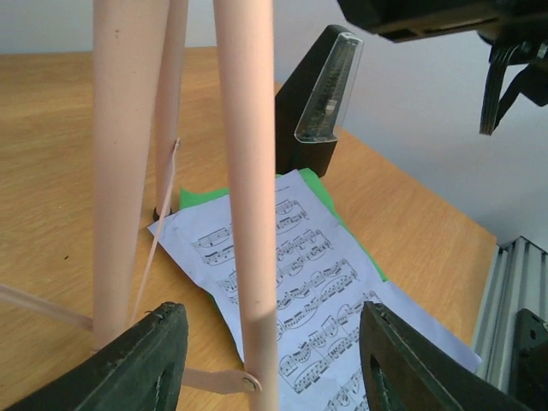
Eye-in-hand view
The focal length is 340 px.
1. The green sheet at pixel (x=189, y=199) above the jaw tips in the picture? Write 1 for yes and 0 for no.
1
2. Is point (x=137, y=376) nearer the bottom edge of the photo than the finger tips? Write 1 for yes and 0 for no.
1
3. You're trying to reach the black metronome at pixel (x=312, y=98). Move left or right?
Right
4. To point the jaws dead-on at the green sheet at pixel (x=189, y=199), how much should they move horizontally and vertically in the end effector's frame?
Left by 9.6 centimetres, down by 8.7 centimetres
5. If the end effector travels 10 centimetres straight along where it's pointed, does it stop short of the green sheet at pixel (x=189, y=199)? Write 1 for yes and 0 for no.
1
